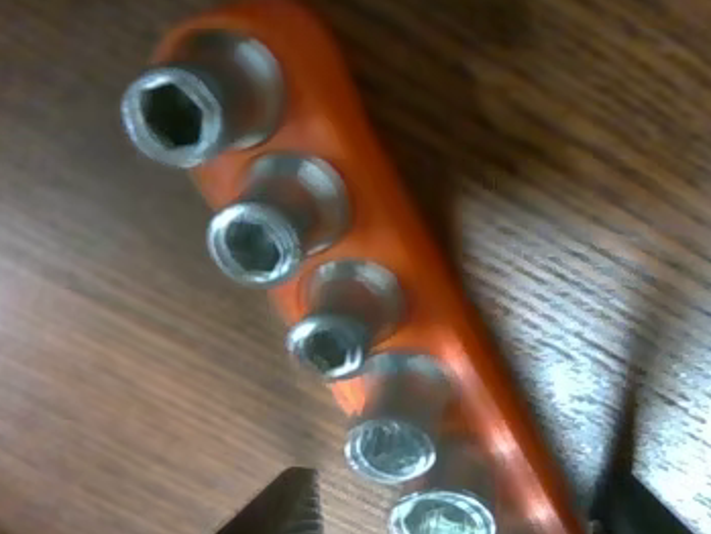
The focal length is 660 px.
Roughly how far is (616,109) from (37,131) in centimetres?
6.9

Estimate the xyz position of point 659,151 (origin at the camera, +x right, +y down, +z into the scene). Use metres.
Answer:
(0.033, -0.012, 0.067)

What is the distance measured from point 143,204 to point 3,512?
0.250 feet

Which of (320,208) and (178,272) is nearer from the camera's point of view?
(320,208)

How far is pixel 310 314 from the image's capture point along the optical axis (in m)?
0.067

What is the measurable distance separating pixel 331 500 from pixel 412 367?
0.044m

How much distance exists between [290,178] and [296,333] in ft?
0.050

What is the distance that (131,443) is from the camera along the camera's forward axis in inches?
4.41

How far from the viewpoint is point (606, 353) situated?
0.081 m

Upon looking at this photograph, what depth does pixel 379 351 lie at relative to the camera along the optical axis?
2.87 inches

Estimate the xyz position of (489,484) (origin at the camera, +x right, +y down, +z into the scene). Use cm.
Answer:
(1.6, 2.5, 7.5)

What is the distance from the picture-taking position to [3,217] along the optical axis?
0.311ft

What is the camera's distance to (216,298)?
93 millimetres

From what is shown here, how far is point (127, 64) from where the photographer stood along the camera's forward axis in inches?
3.10

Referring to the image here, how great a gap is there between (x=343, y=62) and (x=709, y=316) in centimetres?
5.3

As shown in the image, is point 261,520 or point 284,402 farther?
point 284,402

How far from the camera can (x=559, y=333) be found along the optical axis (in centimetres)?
8.2

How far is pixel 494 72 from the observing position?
0.068m

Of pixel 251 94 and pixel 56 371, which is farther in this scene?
pixel 56 371

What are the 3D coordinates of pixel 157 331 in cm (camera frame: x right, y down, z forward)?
(-2.7, 0.9, 9.8)

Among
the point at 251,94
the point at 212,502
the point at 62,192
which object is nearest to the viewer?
the point at 251,94

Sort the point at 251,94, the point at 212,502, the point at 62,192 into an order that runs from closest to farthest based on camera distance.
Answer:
the point at 251,94
the point at 62,192
the point at 212,502
